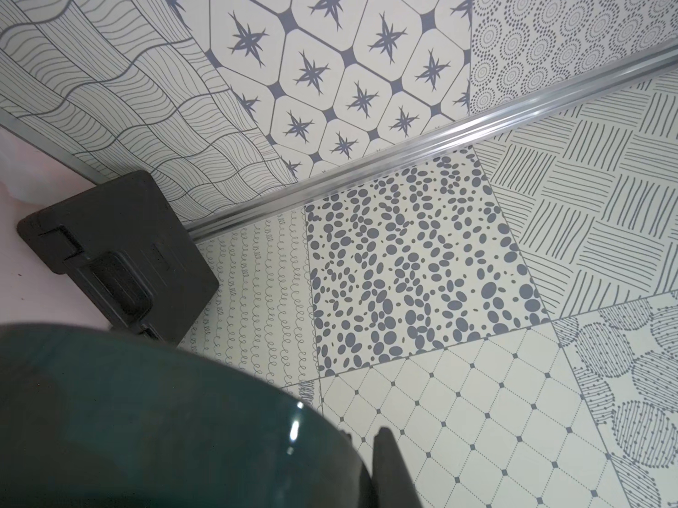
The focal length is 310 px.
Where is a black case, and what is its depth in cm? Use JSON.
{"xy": [111, 237], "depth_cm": 41.7}
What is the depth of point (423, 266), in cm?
49.7
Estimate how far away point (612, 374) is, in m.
0.369
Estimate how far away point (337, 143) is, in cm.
55.0
